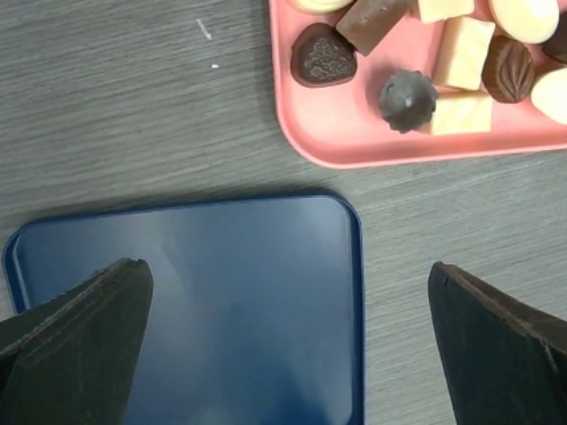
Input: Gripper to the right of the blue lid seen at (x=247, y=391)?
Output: Yes
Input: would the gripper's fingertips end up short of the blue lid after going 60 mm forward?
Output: No
